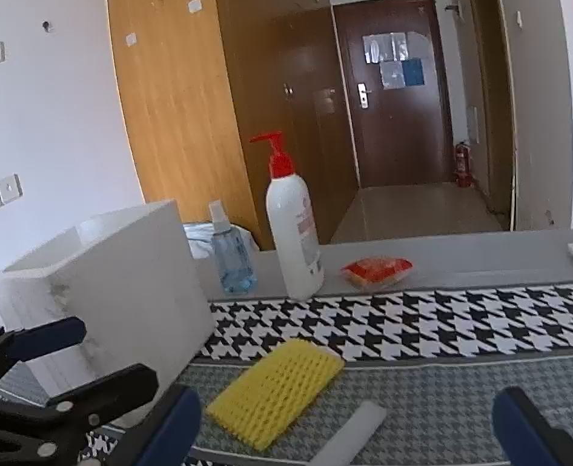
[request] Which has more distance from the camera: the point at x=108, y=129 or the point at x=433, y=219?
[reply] The point at x=433, y=219
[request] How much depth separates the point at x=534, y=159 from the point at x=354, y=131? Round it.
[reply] 232 cm
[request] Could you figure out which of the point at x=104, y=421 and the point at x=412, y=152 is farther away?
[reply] The point at x=412, y=152
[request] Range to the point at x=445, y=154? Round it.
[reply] 355 cm
